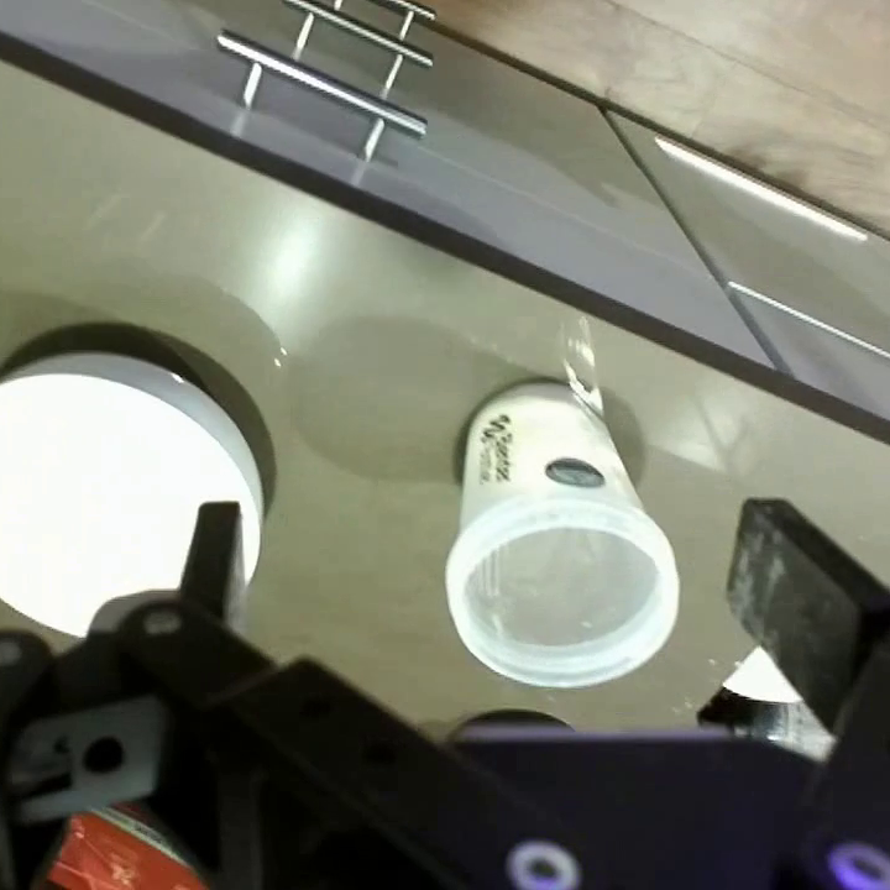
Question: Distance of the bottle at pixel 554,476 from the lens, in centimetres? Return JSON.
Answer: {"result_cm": 37.6}

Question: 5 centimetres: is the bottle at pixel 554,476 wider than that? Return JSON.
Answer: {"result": true}

